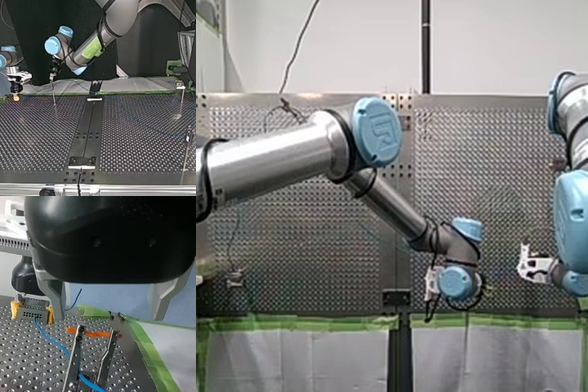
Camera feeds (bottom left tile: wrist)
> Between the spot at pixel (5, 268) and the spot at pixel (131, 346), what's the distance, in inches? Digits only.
28
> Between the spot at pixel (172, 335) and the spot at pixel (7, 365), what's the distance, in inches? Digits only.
17
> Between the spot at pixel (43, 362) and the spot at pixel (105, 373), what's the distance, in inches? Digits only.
10
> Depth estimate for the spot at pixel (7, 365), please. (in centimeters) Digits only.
37
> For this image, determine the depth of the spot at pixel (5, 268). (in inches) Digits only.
40
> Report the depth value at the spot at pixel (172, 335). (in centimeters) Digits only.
64
